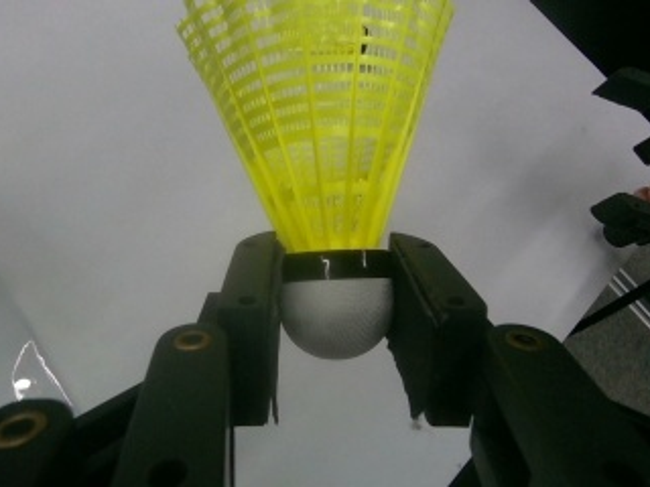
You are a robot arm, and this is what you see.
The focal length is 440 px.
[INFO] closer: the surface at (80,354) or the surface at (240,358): The surface at (240,358).
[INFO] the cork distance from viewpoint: 0.091 meters.
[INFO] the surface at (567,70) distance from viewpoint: 0.469 meters.
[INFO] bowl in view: N.
